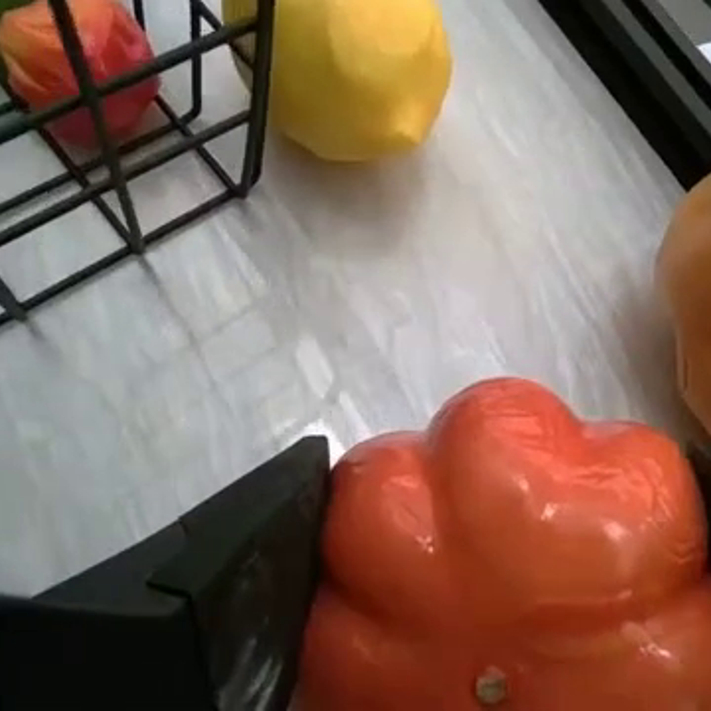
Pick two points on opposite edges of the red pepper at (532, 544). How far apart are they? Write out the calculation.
Real size ≈ 5.4 cm
Opposite edges: (322, 544), (706, 544)
Size in pixels = 706 - 322 = 384 px
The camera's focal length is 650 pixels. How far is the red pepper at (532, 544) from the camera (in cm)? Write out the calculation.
Depth = focal length × real size / size in pixels = 650 × 5.4 / 384 = 9.1 cm
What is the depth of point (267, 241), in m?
0.168
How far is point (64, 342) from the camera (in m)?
0.149
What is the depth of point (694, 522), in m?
0.091
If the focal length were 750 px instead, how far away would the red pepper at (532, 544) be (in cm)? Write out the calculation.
Depth = focal length × real size / size in pixels = 750 × 5.4 / 384 = 10.5 cm
